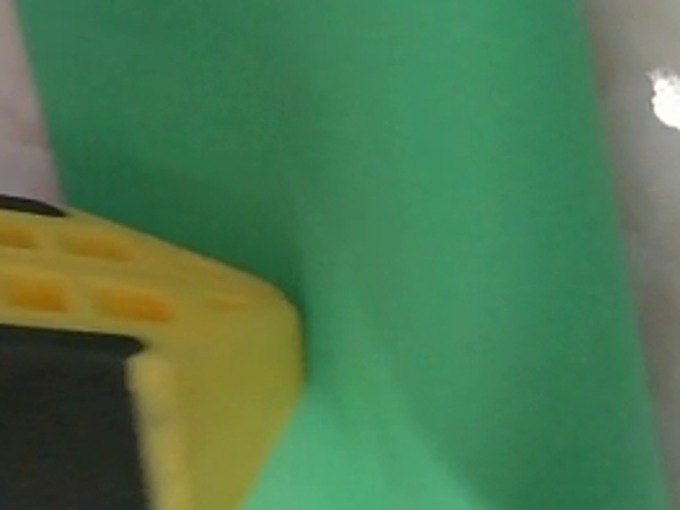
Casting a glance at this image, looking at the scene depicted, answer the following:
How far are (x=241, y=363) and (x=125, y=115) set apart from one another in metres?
0.050

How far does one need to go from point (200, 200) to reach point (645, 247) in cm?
6.4

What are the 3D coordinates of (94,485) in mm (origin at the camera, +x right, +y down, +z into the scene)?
(-26, 24, 105)

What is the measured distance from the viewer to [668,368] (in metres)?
0.122

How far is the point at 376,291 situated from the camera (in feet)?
0.443

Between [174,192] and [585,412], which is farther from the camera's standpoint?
[174,192]

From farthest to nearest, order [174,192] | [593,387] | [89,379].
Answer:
1. [174,192]
2. [593,387]
3. [89,379]

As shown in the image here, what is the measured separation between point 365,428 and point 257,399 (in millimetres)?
18

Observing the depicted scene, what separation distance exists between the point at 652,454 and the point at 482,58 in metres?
0.050

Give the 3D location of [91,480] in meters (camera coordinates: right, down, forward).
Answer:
(-0.026, 0.024, 0.104)

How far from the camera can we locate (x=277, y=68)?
14.1 cm

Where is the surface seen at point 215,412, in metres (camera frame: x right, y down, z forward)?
(-0.015, 0.018, 0.118)

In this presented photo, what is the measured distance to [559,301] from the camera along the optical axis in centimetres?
12.3

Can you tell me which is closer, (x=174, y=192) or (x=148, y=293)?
(x=148, y=293)

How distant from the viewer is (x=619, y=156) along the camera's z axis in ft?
0.396

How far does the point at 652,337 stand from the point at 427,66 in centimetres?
4.2

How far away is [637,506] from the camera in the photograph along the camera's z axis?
0.124 meters

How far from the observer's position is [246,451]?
0.126m

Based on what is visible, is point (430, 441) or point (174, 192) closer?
point (430, 441)

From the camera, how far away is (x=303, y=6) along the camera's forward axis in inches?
5.35

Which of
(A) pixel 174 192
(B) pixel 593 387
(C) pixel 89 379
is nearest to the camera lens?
(C) pixel 89 379

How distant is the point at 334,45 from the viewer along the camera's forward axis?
0.133 meters

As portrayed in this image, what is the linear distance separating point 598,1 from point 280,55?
0.043 metres
